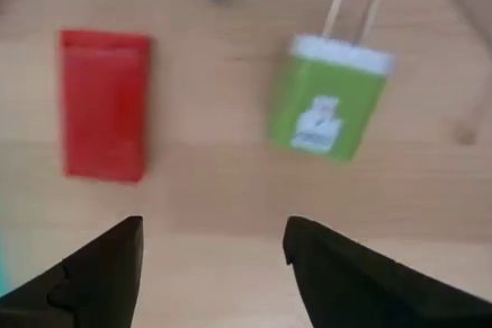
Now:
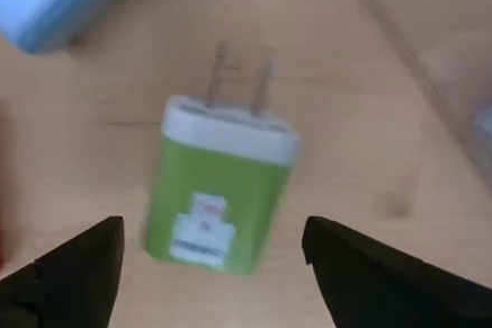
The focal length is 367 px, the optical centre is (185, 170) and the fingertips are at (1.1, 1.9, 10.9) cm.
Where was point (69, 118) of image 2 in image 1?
[209, 53]
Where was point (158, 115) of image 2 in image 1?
[280, 46]
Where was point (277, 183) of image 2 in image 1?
[377, 90]
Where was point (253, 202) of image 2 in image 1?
[359, 103]
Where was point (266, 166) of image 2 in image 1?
[370, 76]
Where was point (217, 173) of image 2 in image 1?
[332, 78]
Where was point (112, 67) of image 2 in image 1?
[246, 12]
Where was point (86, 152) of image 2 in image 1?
[218, 80]
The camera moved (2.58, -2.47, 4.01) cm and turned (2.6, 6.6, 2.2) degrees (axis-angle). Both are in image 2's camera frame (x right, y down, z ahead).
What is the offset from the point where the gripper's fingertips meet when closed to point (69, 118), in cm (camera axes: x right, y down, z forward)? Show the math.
In image 1: (209, 53)
Lens distortion: small
Without the rotation = (209, 53) rotated by (-2.6, -6.6, -2.2) degrees = (163, 71)
Shift in x = 163 - 69 = 94 px
Pixels from centre = 163 - 185 = -22 px
Depth = (focal length × move right - pixels from centre × move ahead) / shift = (367 × 2.58 - (-22) × 4.01) / 94 = (946.86 - (-88.22)) / 94 = 1035.08 / 94 = 11.0 cm
Right of the camera = (x - centre x) × depth / focal length = (69 - 185) × 11.0 / 367 = -3.5 cm
Down from the camera = (y - centre y) × depth / focal length = (118 - 170) × 11.0 / 367 = -1.6 cm
Offset = (right, down, depth) - fingertips = (-3.5, -1.6, 11.0) - (1.1, 1.9, 10.9) = (-4.6, -3.5, 0.1) cm
Is that point where the fingertips would close? no
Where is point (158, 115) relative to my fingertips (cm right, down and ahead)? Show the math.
In image 1: (280, 46)
Lens distortion: small
Without the rotation = (280, 46) rotated by (-2.6, -6.6, -2.2) degrees = (231, 64)
Shift in x = 231 - 158 = 73 px
Pixels from centre = 231 - 185 = 46 px
Depth = (focal length × move right - pixels from centre × move ahead) / shift = (367 × 2.58 - 46 × 4.01) / 73 = (946.86 - 184.46) / 73 = 762.4 / 73 = 10.4 cm
Right of the camera = (x - centre x) × depth / focal length = (158 - 185) × 10.4 / 367 = -0.8 cm
Down from the camera = (y - centre y) × depth / focal length = (115 - 170) × 10.4 / 367 = -1.6 cm
Offset = (right, down, depth) - fingertips = (-0.8, -1.6, 10.4) - (1.1, 1.9, 10.9) = (-1.9, -3.5, -0.5) cm
Is that point where the fingertips would close? no
